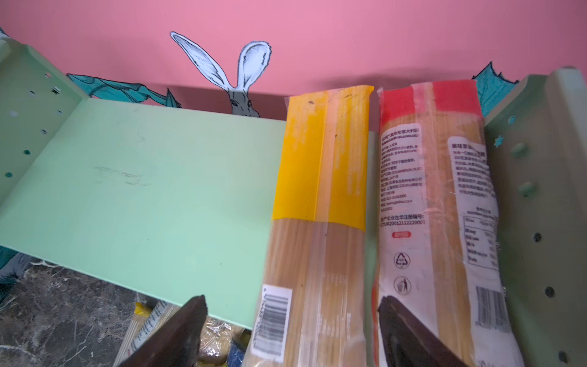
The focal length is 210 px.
At what distance from the camera does pixel [470, 268] appear (centimeters)?
12.6
Ranking pixel [153, 128] and pixel [156, 230] by distance from the camera, which comes out farther?
pixel [153, 128]
How much distance separates the camera from pixel [108, 204] (centimeters)?
22.3
Let me check the distance from pixel [78, 193] to pixel [165, 225]. [centimeters]
12.4
Check whether the distance from the camera to pixel [246, 178] exceeds 17 cm. (Y/N)
Y.
need distance pixel [246, 178] to pixel [156, 230]
[centimeters]
10.0
